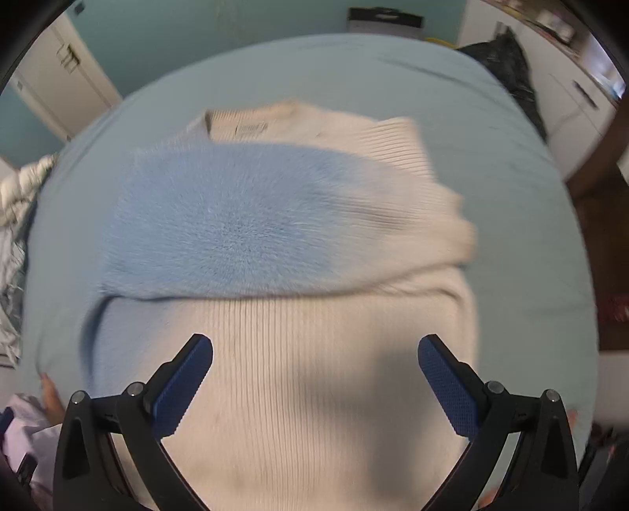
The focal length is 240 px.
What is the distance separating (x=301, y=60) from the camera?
21.5 cm

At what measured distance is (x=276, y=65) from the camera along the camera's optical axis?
0.706ft

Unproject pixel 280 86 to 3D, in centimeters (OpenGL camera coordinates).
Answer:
(-3.6, 19.2, -20.4)

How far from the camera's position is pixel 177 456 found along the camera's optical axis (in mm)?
113

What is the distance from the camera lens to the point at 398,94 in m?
0.192

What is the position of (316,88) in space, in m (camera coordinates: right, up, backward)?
(0.002, 0.183, -0.199)

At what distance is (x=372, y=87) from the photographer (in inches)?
7.71

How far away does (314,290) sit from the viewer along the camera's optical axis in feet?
0.477

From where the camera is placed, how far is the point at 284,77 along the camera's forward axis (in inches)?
8.16

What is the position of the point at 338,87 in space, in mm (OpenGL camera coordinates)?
(24, 183, -197)

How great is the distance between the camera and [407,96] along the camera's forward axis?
7.51 inches

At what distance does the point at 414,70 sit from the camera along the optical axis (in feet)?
0.669
